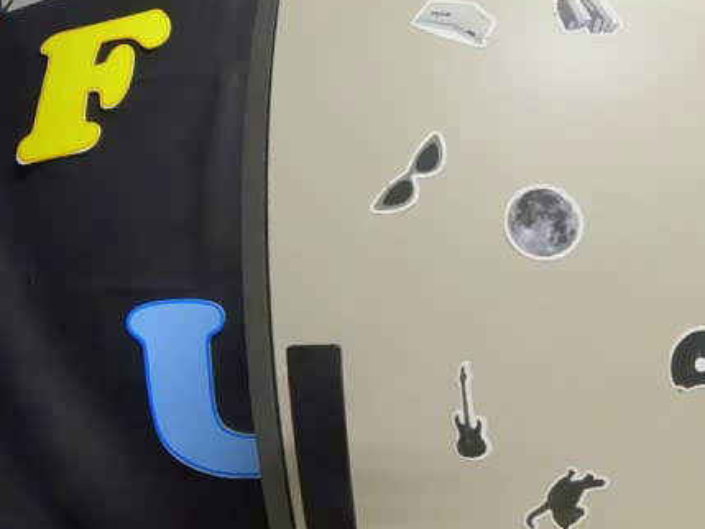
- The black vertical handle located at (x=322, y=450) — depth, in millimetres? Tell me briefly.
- About 267 millimetres.
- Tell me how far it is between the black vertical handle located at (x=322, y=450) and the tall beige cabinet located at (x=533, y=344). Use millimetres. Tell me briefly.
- I get 127 millimetres.
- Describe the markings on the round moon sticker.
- It has mottled dark and light grey patches with a white border.
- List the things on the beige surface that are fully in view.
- Sunglasses, moon and guitar stickers
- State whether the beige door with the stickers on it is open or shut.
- The beige door appears to be shut.
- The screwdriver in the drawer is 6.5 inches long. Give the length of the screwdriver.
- 6.5 inches
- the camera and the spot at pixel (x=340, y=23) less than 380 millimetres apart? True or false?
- True
